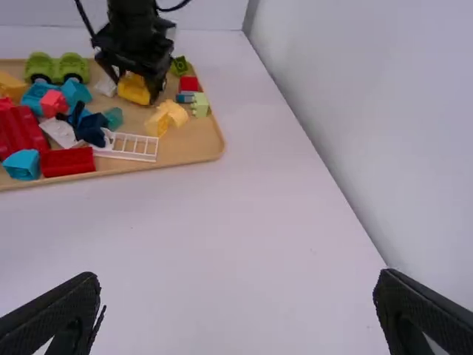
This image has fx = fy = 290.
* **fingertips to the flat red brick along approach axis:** 29.0 centimetres
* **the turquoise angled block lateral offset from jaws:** Left 27.3 centimetres
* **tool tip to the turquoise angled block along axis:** 26.2 centimetres
